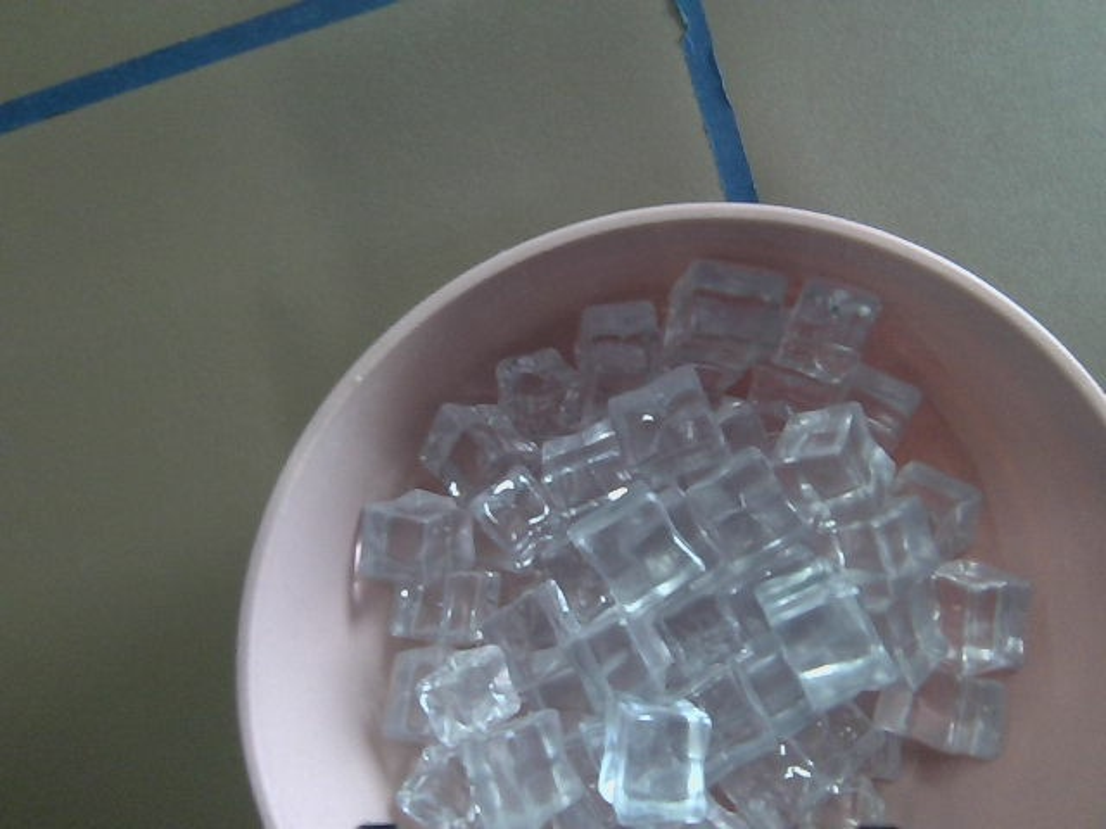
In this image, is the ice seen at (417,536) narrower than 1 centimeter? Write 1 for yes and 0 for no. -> 0
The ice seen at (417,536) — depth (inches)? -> I'd say 8.4 inches.
